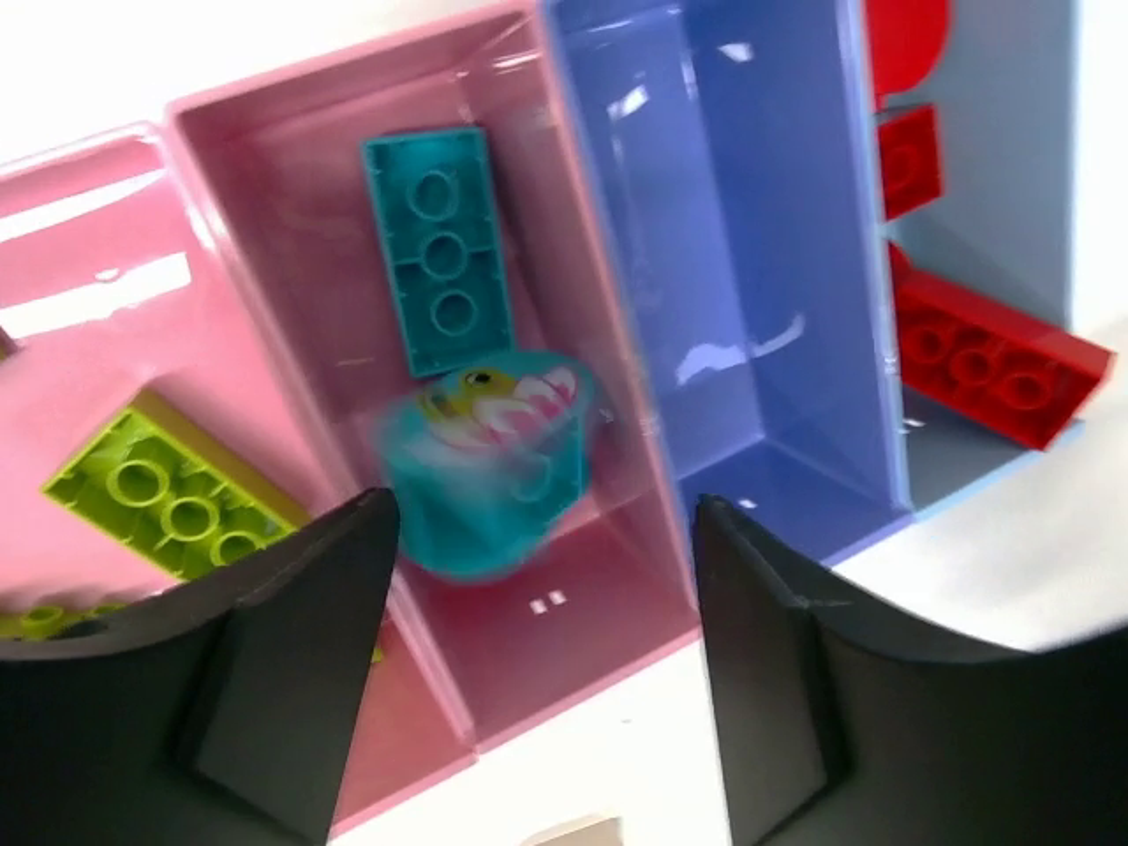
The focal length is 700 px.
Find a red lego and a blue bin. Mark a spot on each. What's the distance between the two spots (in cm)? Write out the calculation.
Red lego: pixel (1005, 369), depth ≈ 21.7 cm
Blue bin: pixel (723, 110), depth ≈ 21.4 cm
Gap in the image plane ≈ 12.0 cm
Depth gap = 21.7 - 21.4 = 0.3 cm
Total distance = √(gap in the image plane² + depth gap²) = √(12.0² + 0.3²) = 12.0 cm
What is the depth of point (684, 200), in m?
0.232
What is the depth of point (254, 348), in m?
0.200
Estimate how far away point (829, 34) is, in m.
0.164
